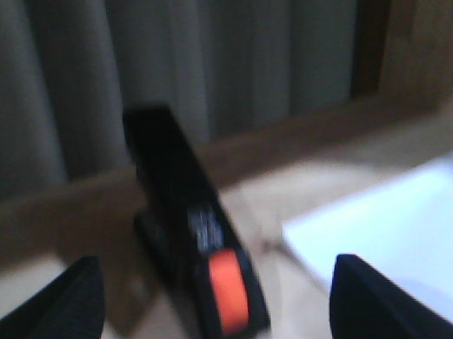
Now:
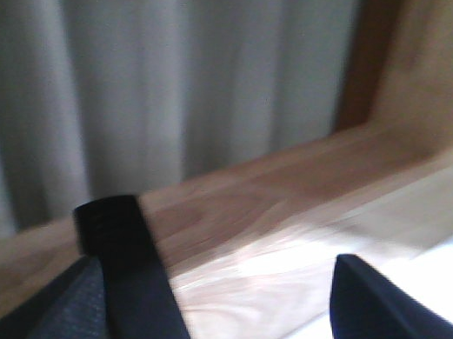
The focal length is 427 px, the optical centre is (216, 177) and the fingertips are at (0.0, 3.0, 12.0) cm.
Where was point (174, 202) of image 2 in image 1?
[205, 154]
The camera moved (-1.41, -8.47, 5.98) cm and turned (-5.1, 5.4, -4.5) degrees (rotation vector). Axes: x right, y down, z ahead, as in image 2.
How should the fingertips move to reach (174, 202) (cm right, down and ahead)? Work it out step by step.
Match in image 1: (205, 154)
Lens distortion: small
Without the rotation = (205, 154) rotated by (5.1, -5.4, 4.5) degrees = (168, 113)
Shift in y = 113 − 202 = -89 px
Pixels from centre = 113 − 177 = -64 px
Depth = (focal length × move down − pixels from centre × move ahead) / shift = (427 × (-8.47) − (-64) × 5.98) / (-89) = (-3616.69 − (-382.72)) / (-89) = -3233.97 / (-89) = 36.3 cm
Right of the camera = (x − centre x) × depth / focal length = (174 − 216) × 36.3 / 427 = -3.6 cm
Down from the camera = (y − centre y) × depth / focal length = (202 − 177) × 36.3 / 427 = 2.1 cm
From the fingertips = (right, down, depth) − fingertips = (-3.6, 2.1, 36.3) − (0.0, 3.0, 12.0) = (-3.6, -0.9, 24.3) cm
Is that point where the fingertips would close? no
